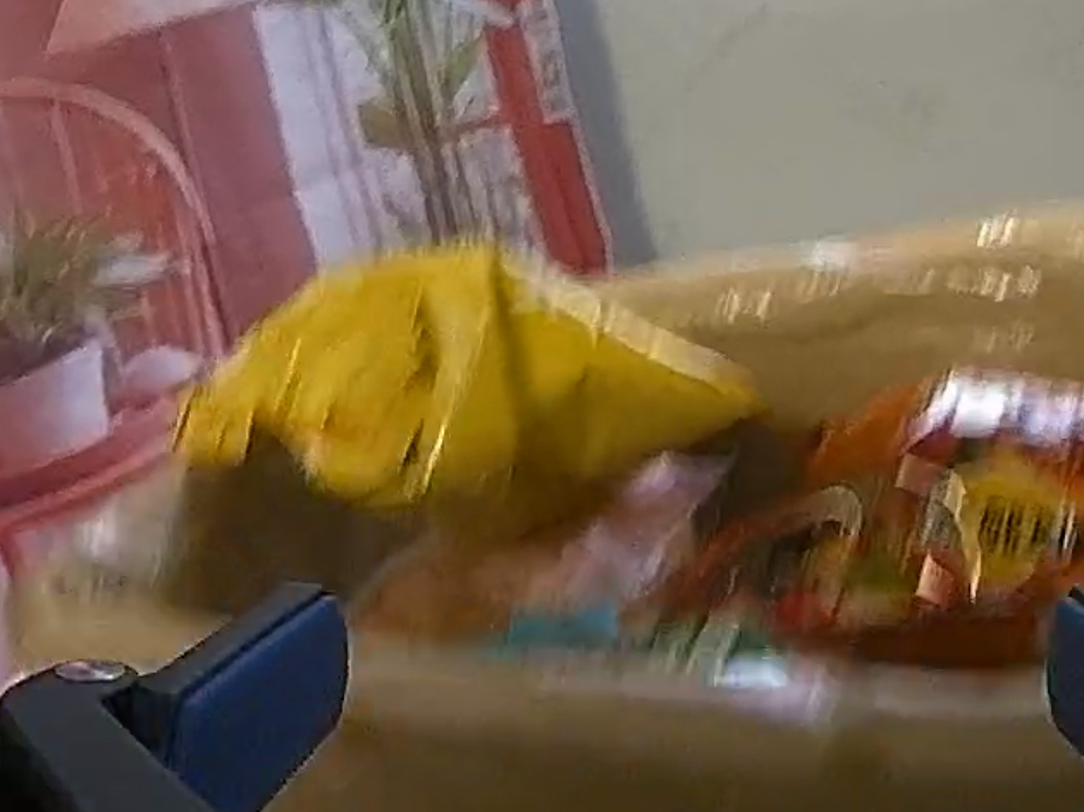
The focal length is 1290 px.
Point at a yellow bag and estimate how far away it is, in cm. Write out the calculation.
Pixel: (446, 382)
Edges: (441, 522), (509, 262)
Size in the image = sqrt((509 - 441)^2 + (522 - 262)^2) = 269 px
Actual size: about 6.4 cm
Depth = focal length * actual size / size in the image = 1290 * 6.4 / 269 = 30.7 cm
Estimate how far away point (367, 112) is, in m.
1.260
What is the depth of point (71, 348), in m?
1.038
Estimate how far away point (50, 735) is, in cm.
7.8
